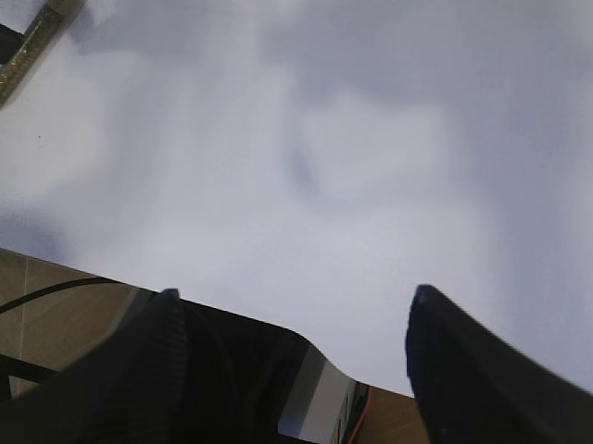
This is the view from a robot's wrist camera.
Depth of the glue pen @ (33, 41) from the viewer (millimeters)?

323 millimeters, roughly.

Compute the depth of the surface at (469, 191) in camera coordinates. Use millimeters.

That's 293 millimeters.

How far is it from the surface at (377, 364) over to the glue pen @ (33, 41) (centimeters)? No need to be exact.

approx 34 centimeters

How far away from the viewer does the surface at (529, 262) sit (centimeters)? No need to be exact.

Estimated at 29 centimeters.

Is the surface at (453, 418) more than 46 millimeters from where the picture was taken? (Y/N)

Y.

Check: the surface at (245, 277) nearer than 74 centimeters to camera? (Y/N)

Y.

